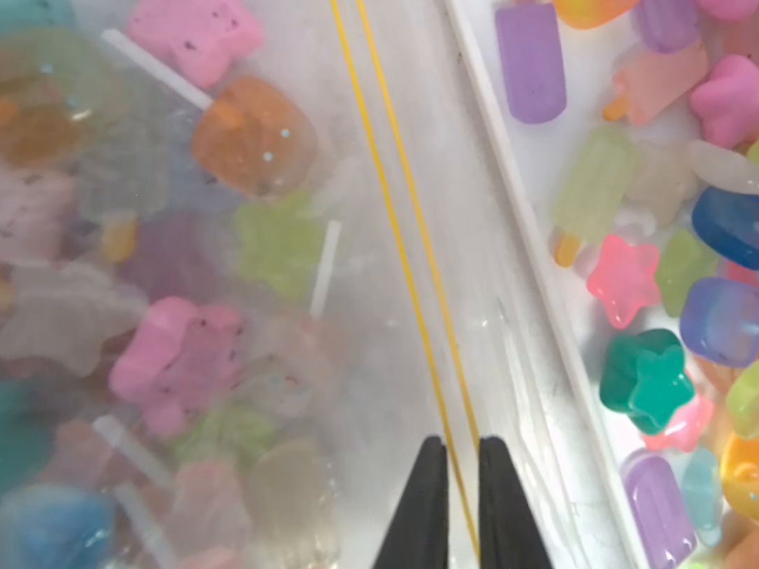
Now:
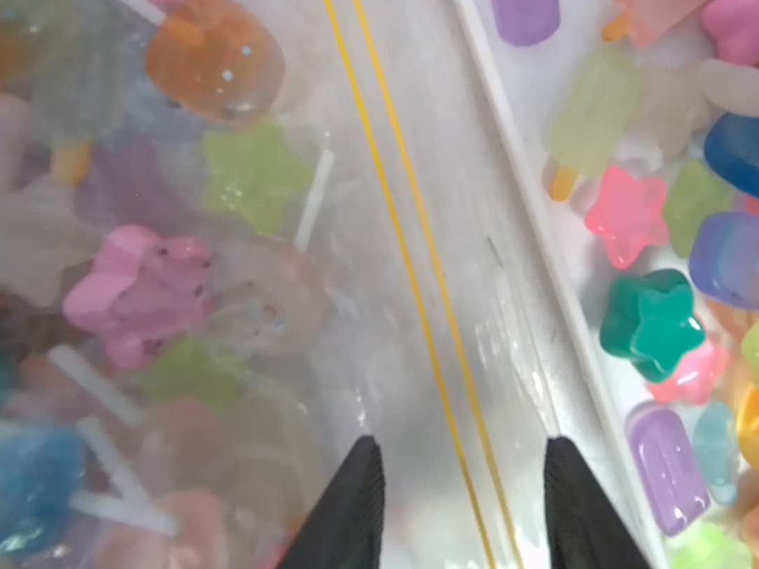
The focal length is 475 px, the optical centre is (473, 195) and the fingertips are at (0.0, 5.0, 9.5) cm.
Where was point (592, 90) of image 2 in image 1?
[594, 165]
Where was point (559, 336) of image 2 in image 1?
[561, 390]
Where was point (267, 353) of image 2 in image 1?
[289, 420]
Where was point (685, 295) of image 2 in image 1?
[677, 355]
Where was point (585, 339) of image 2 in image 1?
[585, 392]
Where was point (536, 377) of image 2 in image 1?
[539, 428]
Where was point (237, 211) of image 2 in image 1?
[265, 281]
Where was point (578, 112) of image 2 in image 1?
[581, 184]
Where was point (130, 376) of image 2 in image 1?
[165, 442]
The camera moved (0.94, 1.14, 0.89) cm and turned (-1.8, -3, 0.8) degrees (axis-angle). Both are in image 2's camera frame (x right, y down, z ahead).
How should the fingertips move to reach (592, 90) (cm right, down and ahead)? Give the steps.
Match in image 1: (594, 165)
Lens distortion: small, but non-square pixels can throw off triangulation
Estimated depth ≈ 11.1 cm
Right of the camera ≈ 2.8 cm
Down from the camera ≈ -2.3 cm
From the fingertips = (right, down, depth) − fingertips = (2.8, -2.3, 11.1) − (0.0, 5.0, 9.5) = (2.8, -7.3, 1.6) cm
Between the fingers? no
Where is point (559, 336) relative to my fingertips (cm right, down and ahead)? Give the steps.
Match in image 1: (561, 390)
Lens distortion: small, but non-square pixels can throw off triangulation
Estimated depth ≈ 11.7 cm
Right of the camera ≈ 2.1 cm
Down from the camera ≈ 3.3 cm
From the fingertips = (right, down, depth) − fingertips = (2.1, 3.3, 11.7) − (0.0, 5.0, 9.5) = (2.1, -1.7, 2.2) cm
Between the fingers? no
